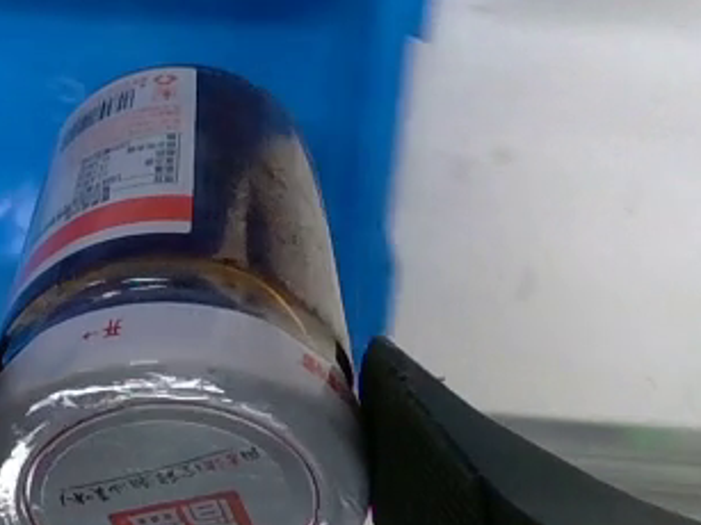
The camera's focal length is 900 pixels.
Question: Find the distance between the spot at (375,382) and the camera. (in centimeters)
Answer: 13.5

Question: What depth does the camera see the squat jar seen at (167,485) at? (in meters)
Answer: 0.128

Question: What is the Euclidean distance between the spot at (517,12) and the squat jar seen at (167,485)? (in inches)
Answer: 9.0

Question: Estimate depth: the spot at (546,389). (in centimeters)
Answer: 37.0

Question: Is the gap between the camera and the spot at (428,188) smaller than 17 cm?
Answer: No

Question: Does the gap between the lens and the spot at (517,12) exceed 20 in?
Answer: No

